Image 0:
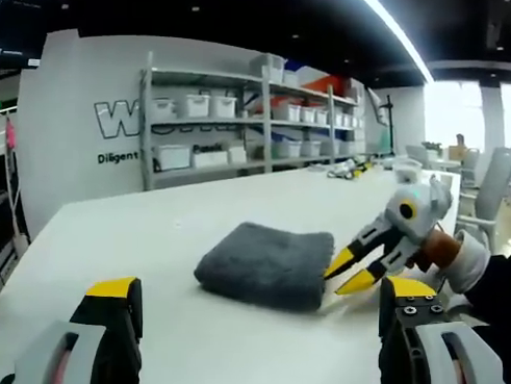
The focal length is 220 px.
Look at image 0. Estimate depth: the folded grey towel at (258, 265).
About 31.6 centimetres.

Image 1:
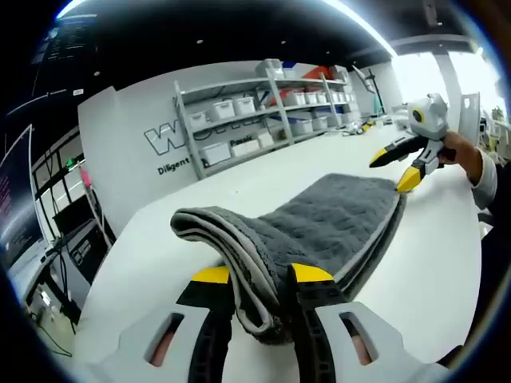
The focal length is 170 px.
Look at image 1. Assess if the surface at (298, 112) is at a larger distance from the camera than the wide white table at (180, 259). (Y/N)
Y

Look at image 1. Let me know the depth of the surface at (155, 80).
Around 207.4 centimetres.

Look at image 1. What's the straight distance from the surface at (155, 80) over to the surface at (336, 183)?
Just about 326.9 centimetres.

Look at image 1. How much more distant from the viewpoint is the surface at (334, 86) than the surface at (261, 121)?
53.5 centimetres.

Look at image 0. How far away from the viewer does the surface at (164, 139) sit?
Its depth is about 273.8 centimetres.

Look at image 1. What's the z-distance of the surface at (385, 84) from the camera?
Close to 346.2 centimetres.

